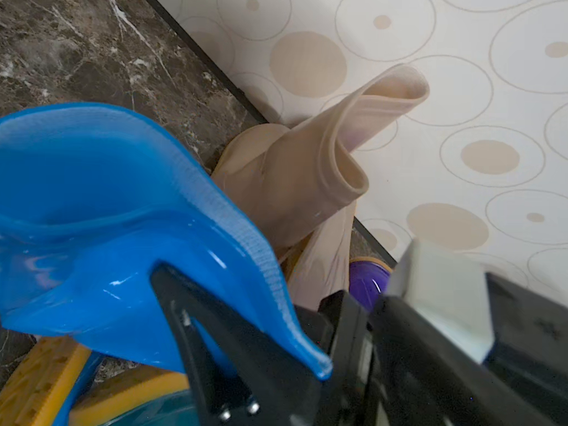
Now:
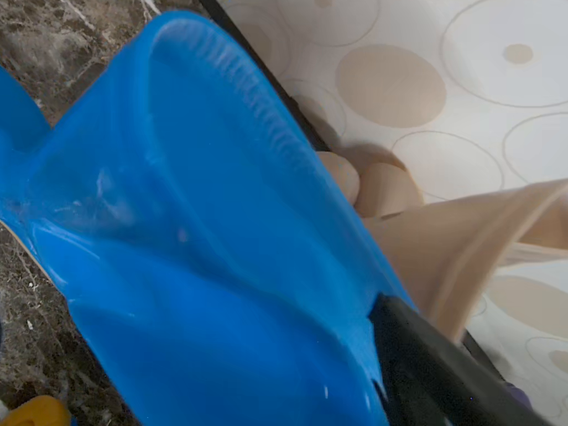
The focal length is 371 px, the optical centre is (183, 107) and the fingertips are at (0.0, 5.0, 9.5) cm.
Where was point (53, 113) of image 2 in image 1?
[57, 99]
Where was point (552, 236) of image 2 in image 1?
[399, 98]
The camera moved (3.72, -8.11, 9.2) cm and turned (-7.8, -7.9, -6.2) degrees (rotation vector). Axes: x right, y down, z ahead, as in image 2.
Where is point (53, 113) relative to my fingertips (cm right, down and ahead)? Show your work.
Same point in image 1: (57, 99)
Lens distortion: small
Without the rotation = (57, 99) rotated by (7.8, 7.9, 6.2) degrees = (115, 39)
Shift in y = 39 - 113 = -74 px
Pixels from centre = 39 - 107 = -68 px
Depth = (focal length · move down - pixels from centre · move ahead) / shift = (371 · (-8.11) - (-68) · 9.2) / (-74) = (-3008.81 - (-625.6)) / (-74) = -2383.21 / (-74) = 32.2 cm
Right of the camera = (x - centre x) · depth / focal length = (53 - 183) · 32.2 / 371 = -11.3 cm
Down from the camera = (y - centre y) · depth / focal length = (113 - 107) · 32.2 / 371 = 0.5 cm
Offset = (right, down, depth) - fingertips = (-11.3, 0.5, 32.2) - (0.0, 5.0, 9.5) = (-11.3, -4.5, 22.7) cm
Is that point where the fingertips would close? no
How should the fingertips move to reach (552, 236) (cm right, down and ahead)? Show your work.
Same point in image 1: (399, 98)
Lens distortion: small
Without the rotation = (399, 98) rotated by (7.8, 7.9, 6.2) degrees = (479, 73)
Shift in y = 73 - 236 = -163 px
Pixels from centre = 73 - 107 = -34 px
Depth = (focal length · move down - pixels from centre · move ahead) / shift = (371 · (-8.11) - (-34) · 9.2) / (-163) = (-3008.81 - (-312.8)) / (-163) = -2696.01 / (-163) = 16.5 cm
Right of the camera ≈ 16.4 cm
Down from the camera ≈ 5.4 cm
Offset = (right, down, depth) - fingertips = (16.4, 5.4, 16.5) - (0.0, 5.0, 9.5) = (16.4, 0.4, 7.0) cm
Is that point where the fingertips would close? no
